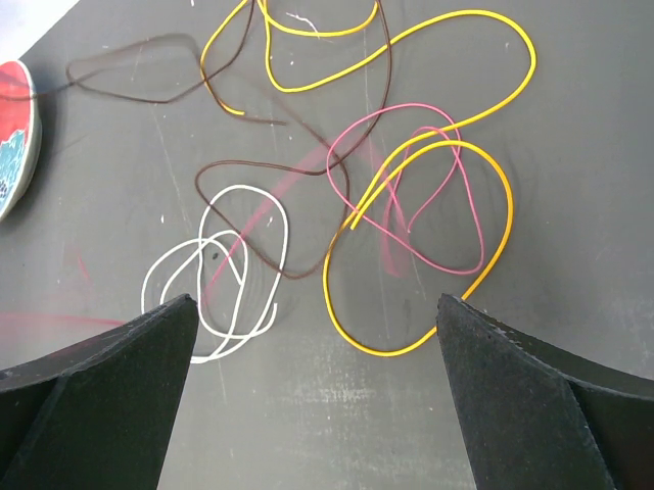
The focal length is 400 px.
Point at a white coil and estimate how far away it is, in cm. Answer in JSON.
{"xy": [217, 274], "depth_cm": 27.6}
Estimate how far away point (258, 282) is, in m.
0.255
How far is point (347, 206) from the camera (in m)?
0.227
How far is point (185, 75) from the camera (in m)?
0.328
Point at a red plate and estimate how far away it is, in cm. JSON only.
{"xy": [10, 133], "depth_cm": 49.2}
